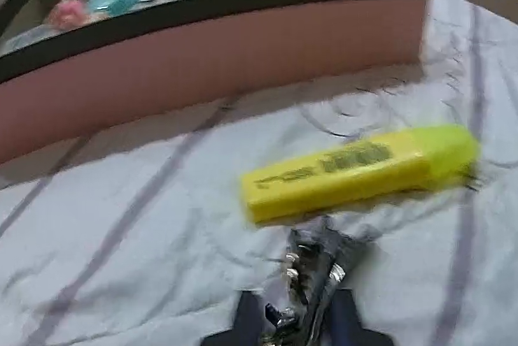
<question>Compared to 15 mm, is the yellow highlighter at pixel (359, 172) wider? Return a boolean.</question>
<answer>true</answer>
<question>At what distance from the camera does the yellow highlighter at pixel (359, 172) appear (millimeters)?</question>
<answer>I'd say 150 mm.</answer>
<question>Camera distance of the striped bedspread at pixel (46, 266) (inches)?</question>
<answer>Estimated at 5.3 in.</answer>
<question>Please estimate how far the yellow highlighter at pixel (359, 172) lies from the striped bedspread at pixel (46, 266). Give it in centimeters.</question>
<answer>The distance is about 13.1 cm.</answer>
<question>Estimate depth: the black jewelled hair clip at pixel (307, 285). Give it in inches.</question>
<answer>Maybe 4.9 in.</answer>
